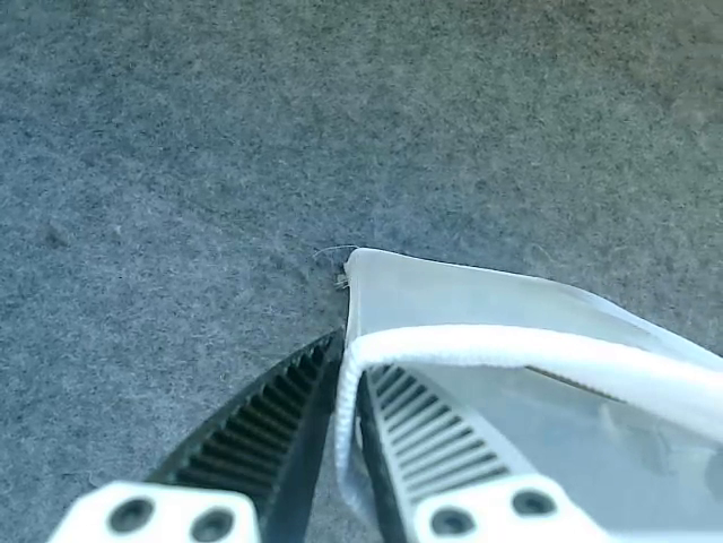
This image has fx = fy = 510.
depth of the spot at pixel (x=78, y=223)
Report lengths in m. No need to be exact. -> Its depth is about 0.29 metres.
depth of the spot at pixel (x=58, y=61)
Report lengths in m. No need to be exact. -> Its depth is about 0.30 metres.
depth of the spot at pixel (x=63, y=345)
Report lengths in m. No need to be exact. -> Its depth is about 0.27 metres.
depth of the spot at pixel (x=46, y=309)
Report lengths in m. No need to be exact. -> Its depth is about 0.27 metres.
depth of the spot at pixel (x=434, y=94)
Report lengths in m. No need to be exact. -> Its depth is about 0.33 metres.
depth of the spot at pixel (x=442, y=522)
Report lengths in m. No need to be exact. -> Its depth is about 0.07 metres.
